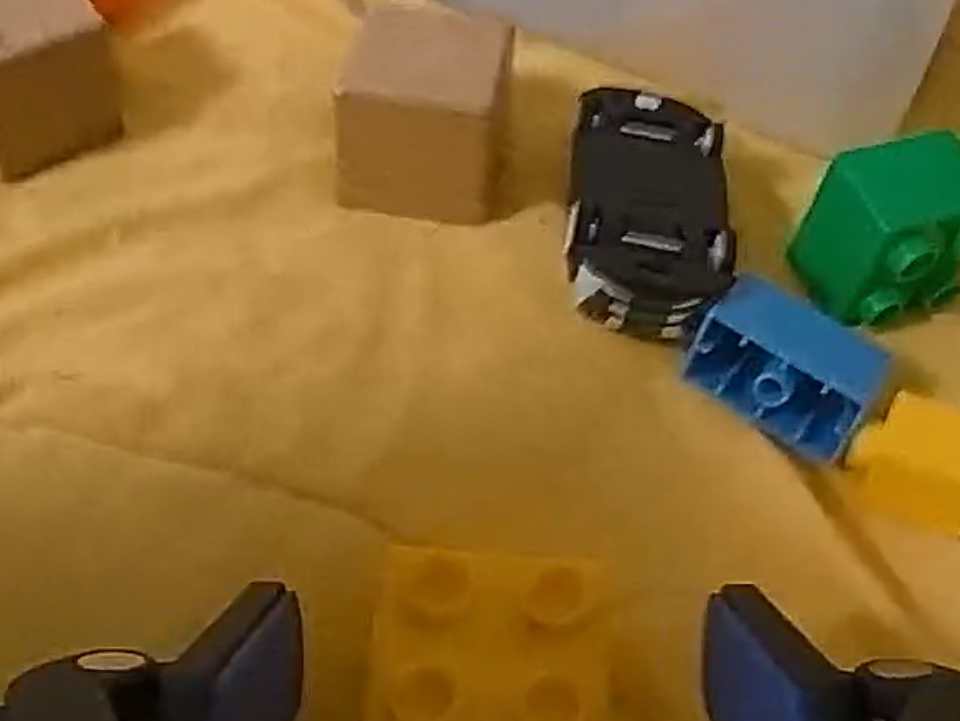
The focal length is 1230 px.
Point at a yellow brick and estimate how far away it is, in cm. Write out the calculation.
Pixel: (487, 677)
Opposite edges: (367, 673), (614, 694)
Size in pixels = sqrt((614 - 367)^2 + (694 - 673)^2) = 248 px
Real size ≈ 3.3 cm
Distance = focal length * real size / size in pixels = 1230 * 3.3 / 248 = 16.4 cm
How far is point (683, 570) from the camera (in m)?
0.191
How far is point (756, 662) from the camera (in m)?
0.118
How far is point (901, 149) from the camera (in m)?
0.226
